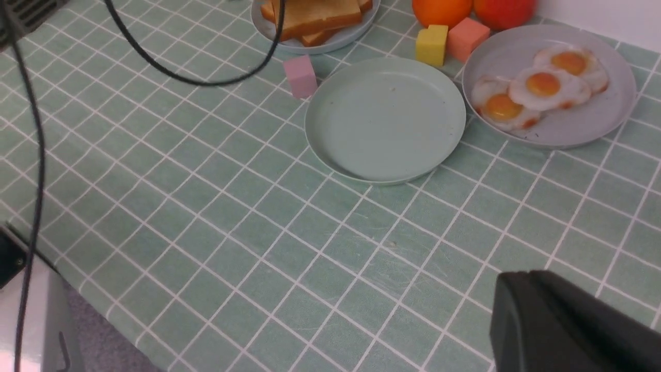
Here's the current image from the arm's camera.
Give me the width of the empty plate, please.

0.187 m

